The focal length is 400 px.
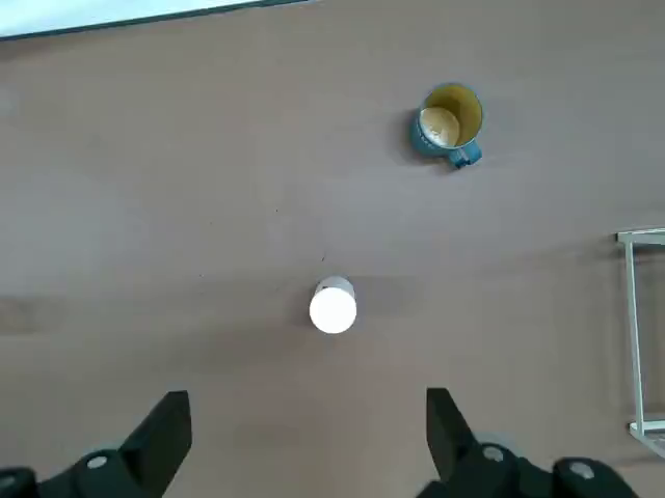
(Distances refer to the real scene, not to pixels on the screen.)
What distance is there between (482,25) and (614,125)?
237 millimetres

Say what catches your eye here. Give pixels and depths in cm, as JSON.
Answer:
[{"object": "lid", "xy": [333, 307], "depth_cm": 49.3}]

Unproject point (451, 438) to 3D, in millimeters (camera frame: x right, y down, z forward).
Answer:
(32, 51, 109)

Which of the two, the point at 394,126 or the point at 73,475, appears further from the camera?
the point at 394,126

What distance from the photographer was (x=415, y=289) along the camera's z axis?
599 millimetres

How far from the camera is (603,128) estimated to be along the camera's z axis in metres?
0.573

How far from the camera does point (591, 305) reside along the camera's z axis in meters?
0.591

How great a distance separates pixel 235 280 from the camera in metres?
0.607

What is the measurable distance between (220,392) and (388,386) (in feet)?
0.846

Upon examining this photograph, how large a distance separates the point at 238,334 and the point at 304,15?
1.578 feet

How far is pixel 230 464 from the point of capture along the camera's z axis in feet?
2.062

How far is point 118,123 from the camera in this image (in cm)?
59.5

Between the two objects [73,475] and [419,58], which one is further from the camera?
[419,58]

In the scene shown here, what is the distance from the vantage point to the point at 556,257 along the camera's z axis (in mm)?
588

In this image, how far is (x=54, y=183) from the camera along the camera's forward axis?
60.6cm

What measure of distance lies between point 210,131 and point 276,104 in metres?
0.106

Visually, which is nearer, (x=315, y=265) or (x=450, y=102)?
(x=450, y=102)

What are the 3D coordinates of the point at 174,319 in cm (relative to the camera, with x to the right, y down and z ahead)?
(-24.5, 10.5, 61.5)
